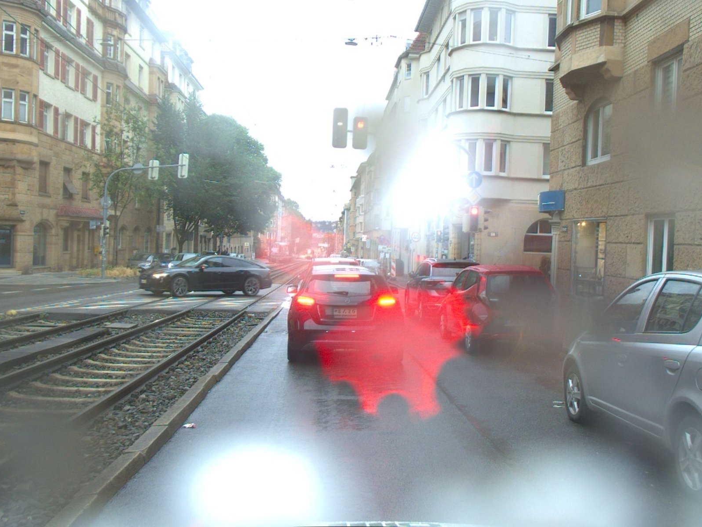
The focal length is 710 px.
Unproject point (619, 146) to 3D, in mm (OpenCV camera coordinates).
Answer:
(6461, -2681, 17040)

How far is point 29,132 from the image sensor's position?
36.8m

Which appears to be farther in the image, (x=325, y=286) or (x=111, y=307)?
(x=111, y=307)

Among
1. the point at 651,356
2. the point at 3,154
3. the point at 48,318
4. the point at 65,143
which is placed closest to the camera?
the point at 651,356

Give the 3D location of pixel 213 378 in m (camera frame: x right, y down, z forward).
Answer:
(-1.70, 1.35, 8.75)

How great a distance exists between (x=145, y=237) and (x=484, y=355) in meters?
55.8

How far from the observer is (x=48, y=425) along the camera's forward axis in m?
6.80

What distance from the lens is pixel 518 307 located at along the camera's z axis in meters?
11.8

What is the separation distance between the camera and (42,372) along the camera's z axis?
917 centimetres

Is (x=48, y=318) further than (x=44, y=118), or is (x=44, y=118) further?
(x=44, y=118)

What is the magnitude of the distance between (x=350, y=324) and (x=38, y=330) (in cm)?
806

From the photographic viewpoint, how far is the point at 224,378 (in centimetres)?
913

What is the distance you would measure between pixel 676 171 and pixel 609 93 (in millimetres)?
4279

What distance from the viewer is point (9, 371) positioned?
374 inches

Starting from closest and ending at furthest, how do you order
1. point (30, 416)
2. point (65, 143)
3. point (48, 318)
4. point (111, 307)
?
point (30, 416) → point (48, 318) → point (111, 307) → point (65, 143)

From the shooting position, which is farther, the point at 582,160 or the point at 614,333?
the point at 582,160

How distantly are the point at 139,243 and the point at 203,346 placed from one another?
5106 centimetres

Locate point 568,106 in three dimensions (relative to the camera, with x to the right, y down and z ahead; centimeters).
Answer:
(640, -439, 2087)

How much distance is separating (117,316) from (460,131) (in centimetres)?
2409

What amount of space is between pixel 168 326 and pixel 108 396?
8147 mm

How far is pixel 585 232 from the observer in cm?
2004

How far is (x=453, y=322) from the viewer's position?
13.7m

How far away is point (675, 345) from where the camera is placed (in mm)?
5138
